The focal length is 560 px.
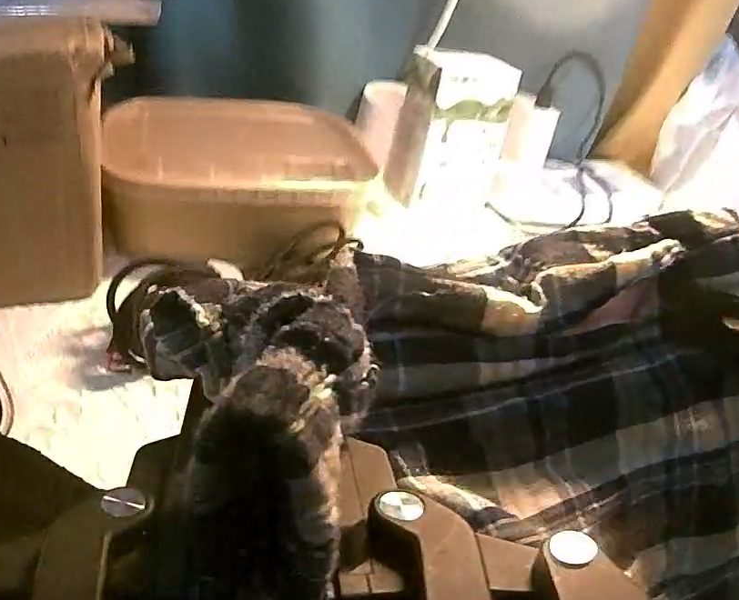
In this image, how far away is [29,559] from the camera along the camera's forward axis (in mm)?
65

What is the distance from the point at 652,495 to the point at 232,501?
130 millimetres

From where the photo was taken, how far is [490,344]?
5.38 inches

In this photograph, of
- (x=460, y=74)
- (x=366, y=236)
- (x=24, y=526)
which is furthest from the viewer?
(x=366, y=236)

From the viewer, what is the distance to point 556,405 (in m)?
0.143

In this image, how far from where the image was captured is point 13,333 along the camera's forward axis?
227 millimetres

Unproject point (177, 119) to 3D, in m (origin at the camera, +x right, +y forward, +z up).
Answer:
(-0.115, 0.313, 0.110)

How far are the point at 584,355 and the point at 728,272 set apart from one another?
2.66 inches

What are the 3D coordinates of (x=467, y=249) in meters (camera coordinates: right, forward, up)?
(0.067, 0.377, 0.033)

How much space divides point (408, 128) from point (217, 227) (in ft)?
0.518

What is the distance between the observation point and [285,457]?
0.074 m

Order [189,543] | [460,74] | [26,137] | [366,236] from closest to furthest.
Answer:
1. [189,543]
2. [26,137]
3. [460,74]
4. [366,236]

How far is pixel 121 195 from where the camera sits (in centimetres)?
25.8

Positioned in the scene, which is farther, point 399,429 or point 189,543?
point 399,429

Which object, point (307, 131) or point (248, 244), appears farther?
point (307, 131)

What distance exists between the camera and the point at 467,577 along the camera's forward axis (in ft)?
0.228

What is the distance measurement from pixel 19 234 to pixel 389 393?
7.52 inches

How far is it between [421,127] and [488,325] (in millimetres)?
250

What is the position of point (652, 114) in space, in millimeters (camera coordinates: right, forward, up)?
(278, 465, 167)

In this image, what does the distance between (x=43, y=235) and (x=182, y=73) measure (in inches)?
7.61

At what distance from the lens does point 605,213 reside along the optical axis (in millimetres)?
429

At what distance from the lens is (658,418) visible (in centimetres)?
14.9

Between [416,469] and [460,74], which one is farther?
[460,74]
